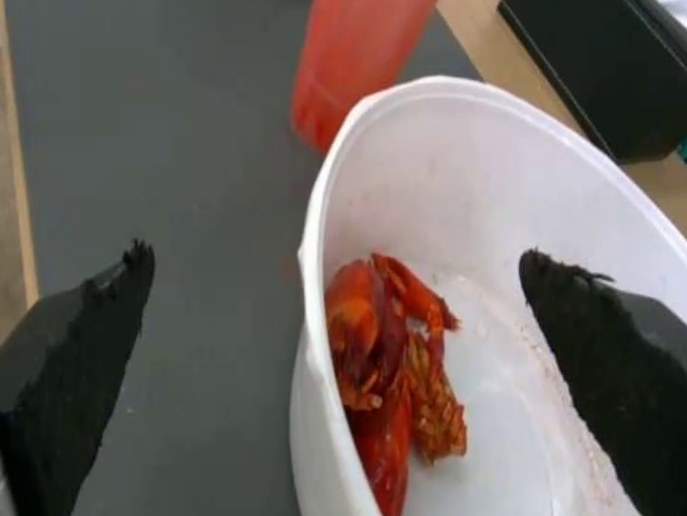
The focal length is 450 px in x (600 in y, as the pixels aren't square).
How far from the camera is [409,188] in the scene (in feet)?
0.813

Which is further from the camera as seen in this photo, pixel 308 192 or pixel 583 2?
pixel 583 2

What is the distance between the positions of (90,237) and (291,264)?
10.6cm

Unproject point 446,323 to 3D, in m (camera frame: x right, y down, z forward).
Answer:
(0.062, 0.030, 0.278)

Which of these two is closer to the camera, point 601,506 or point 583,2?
point 601,506

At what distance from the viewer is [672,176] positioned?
1.765 feet

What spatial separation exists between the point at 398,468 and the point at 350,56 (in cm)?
16.7

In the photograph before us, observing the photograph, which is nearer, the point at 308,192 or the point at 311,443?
the point at 311,443

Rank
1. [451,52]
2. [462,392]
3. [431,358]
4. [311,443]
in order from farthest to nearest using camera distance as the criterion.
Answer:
[451,52]
[462,392]
[431,358]
[311,443]

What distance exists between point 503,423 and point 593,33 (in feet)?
1.166

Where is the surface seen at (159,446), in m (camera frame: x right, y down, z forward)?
(-0.079, 0.061, 0.188)

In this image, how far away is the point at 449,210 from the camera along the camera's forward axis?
0.265 meters

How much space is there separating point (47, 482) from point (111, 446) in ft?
0.398

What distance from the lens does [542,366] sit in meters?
0.287

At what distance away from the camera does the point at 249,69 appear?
32.0cm

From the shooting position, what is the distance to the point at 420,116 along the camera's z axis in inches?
8.94

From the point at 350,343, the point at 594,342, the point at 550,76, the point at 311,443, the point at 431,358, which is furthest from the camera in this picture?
the point at 550,76

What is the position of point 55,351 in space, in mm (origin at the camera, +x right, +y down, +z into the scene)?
(-51, 12, 76)

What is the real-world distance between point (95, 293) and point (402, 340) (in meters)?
0.164

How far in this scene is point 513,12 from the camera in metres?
0.535

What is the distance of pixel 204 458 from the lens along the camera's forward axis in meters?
0.194

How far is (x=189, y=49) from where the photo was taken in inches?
12.00

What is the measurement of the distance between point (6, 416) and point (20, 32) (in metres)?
0.267
